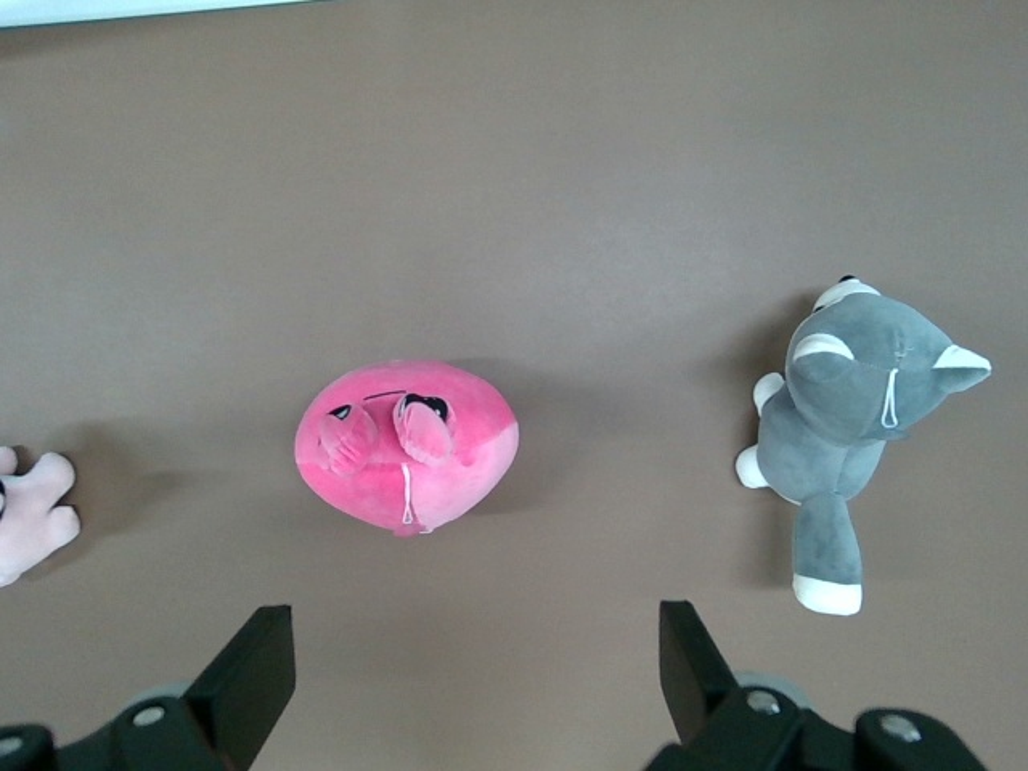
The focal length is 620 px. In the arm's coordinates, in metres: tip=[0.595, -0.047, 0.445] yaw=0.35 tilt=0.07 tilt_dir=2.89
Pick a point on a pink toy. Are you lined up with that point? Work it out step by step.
Pink toy: at (405, 442)
Where the gripper would land: (530, 414)
Offset right in the image ≈ -0.081 m
Offset up in the image ≈ 0.002 m
Image right, in the arm's axes = (cos(yaw), sin(yaw)) = (cos(0.35), sin(0.35)) = (0.939, 0.343)
Image up, in the arm's axes = (-sin(yaw), cos(yaw)) = (-0.343, 0.939)
Move = offset right · image right + offset up · image up = -0.081 · (0.939, 0.343) + 0.002 · (-0.343, 0.939) = (-0.077, -0.026) m
Target = tip + move = (0.595, -0.047) + (-0.077, -0.026) = (0.518, -0.073) m
Length of the move = √((-0.077)² + (-0.026)²) = 0.081 m
Lined up (within 0.02 m)? 0.081 ≥ 0.02, so no
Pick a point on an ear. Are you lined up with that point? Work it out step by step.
Ear: at (958, 370)
Where the gripper would land: (530, 414)
Offset right in the image ≈ 0.315 m
Offset up in the image ≈ 0.048 m
Image right, in the arm's axes = (cos(yaw), sin(yaw)) = (cos(0.35), sin(0.35)) = (0.939, 0.343)
Image up, in the arm's axes = (-sin(yaw), cos(yaw)) = (-0.343, 0.939)
Move = offset right · image right + offset up · image up = 0.315 · (0.939, 0.343) + 0.048 · (-0.343, 0.939) = (0.279, 0.153) m
Target = tip + move = (0.595, -0.047) + (0.279, 0.153) = (0.874, 0.106) m
Length of the move = √(0.279² + 0.153²) = 0.318 m
Lined up (within 0.02 m)? 0.318 ≥ 0.02, so no
